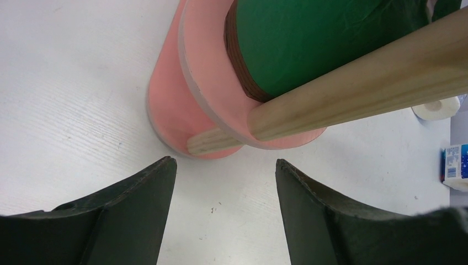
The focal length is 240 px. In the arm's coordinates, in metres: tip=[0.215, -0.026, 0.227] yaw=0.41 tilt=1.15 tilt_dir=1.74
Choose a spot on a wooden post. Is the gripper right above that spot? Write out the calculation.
Wooden post: pixel (411, 74)
Spot straight below the gripper: (156, 174)
Gap right in the image ~ 0.037 m
Gap up in the image ~ 0.029 m
Image right, in the arm's axes = (cos(yaw), sin(yaw)) = (cos(0.41), sin(0.41)) = (0.917, 0.399)
Image up, in the arm's axes = (-sin(yaw), cos(yaw)) = (-0.399, 0.917)
Move = gap right * image right + gap up * image up = 0.037 * (0.917, 0.399) + 0.029 * (-0.399, 0.917) = (0.022, 0.041) m
New position = tip + move = (0.215, -0.026) + (0.022, 0.041) = (0.237, 0.015) m
Length of the move = sqrt(0.022**2 + 0.041**2) = 0.047 m
Lined up (within 0.02 m)? 0.047 >= 0.02, so no
